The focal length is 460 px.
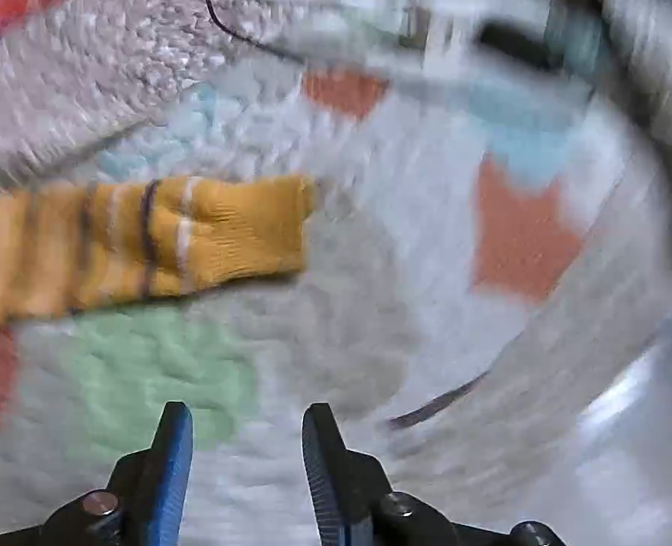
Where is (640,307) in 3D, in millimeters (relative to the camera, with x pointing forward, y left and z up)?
(221, -175, -17)

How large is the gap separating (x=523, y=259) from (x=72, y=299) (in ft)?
0.711

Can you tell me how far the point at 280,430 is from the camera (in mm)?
171

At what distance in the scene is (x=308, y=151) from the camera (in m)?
0.234

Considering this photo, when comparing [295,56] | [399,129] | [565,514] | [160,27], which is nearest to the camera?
[565,514]

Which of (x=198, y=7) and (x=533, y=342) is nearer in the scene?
(x=533, y=342)

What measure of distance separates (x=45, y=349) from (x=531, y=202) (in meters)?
0.251

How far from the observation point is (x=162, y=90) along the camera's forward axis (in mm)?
273

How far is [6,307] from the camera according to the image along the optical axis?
0.185 metres

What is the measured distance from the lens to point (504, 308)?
206 millimetres

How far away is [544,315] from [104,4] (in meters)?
0.444

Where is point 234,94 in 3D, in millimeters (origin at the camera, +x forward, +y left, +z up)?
(263, 58, 110)

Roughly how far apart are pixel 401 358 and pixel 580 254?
0.121 meters

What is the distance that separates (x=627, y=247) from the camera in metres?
0.237

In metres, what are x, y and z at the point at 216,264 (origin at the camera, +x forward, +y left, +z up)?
(0.195, 0.051, 0.004)

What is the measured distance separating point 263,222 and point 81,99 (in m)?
0.193

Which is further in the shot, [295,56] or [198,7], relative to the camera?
[198,7]

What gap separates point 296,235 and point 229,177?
0.052 m

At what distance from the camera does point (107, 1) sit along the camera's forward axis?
35.4cm

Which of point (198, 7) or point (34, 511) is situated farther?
point (198, 7)

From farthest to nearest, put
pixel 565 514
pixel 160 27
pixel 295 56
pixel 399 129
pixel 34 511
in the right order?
pixel 160 27, pixel 295 56, pixel 399 129, pixel 565 514, pixel 34 511

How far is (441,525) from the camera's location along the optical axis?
73mm

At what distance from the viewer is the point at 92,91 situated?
288 millimetres
